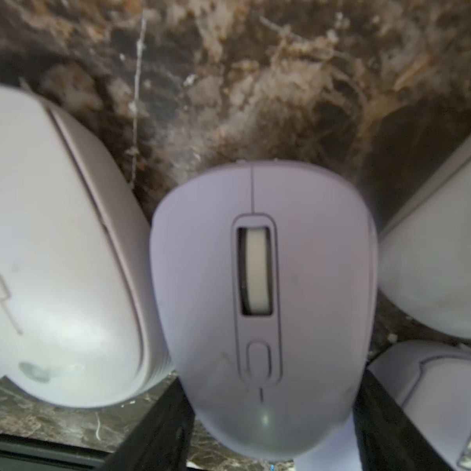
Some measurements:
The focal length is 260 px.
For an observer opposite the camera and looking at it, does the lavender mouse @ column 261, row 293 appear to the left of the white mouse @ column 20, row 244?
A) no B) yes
B
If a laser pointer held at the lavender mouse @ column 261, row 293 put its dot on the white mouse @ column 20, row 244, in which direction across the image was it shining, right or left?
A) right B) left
B
